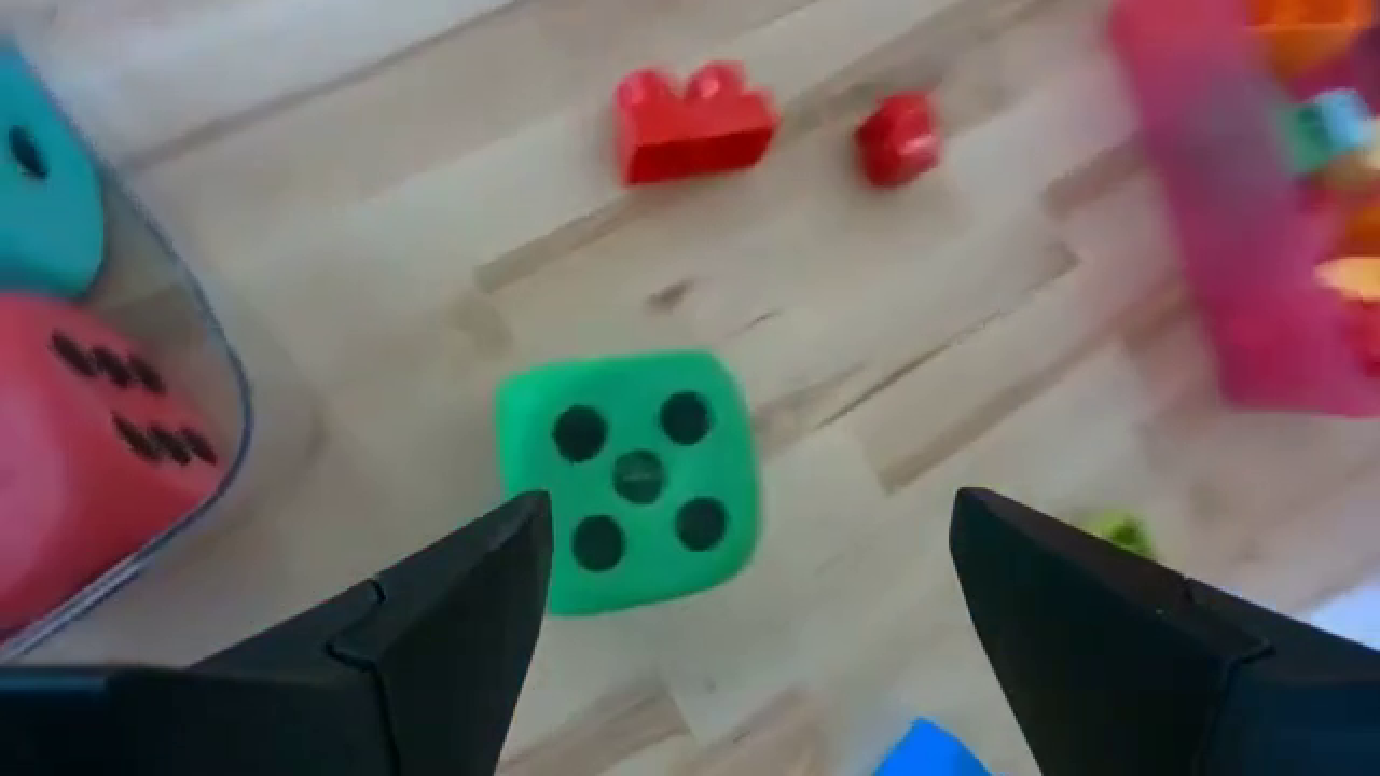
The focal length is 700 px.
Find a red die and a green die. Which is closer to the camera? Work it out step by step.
Red die: at (98, 440), depth ≈ 18.1 cm
Green die: at (628, 486), depth ≈ 21.2 cm
Comparison: 18.1 < 21.2
Closer: red die
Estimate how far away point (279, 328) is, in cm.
26.6
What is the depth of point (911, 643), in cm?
31.6
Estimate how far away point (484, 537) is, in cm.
8.6
